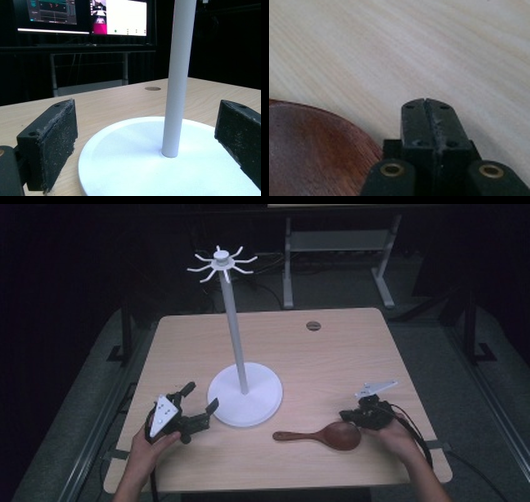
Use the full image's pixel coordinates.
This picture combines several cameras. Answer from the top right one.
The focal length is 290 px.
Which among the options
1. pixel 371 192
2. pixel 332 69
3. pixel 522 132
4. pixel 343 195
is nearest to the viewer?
pixel 371 192

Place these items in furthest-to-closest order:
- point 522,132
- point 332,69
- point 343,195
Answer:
point 332,69 > point 522,132 > point 343,195

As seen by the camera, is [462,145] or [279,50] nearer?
[462,145]

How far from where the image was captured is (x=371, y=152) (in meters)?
0.092

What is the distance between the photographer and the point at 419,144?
0.079 m

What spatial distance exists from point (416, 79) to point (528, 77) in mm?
47

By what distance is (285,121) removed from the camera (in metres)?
0.099

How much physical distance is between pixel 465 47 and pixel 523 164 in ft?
0.183

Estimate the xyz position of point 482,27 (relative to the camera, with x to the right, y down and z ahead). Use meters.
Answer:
(0.039, -0.033, 0.136)

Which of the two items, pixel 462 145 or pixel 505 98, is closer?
pixel 462 145

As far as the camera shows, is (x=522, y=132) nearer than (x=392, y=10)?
Yes

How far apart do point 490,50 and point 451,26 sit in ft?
0.071

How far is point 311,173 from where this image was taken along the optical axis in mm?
91

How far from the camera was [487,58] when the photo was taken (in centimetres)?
12.9

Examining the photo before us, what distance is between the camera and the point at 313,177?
90 millimetres

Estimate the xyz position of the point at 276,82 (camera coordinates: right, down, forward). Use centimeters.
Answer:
(-5.9, -0.7, 13.8)

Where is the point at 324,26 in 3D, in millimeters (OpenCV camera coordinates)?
(-38, -37, 148)

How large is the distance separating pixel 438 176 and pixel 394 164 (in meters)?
0.012

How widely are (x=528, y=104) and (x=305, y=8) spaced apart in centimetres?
11.9

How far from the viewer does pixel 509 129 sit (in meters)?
0.115

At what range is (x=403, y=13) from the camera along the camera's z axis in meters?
0.145

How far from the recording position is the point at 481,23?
137 millimetres
